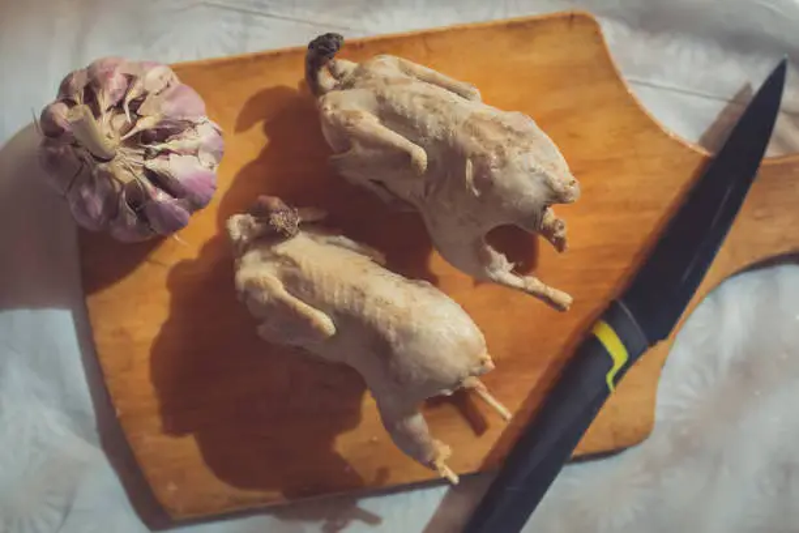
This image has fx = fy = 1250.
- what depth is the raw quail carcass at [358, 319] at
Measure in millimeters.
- 452 millimeters
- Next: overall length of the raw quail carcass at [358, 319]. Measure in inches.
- 5 inches
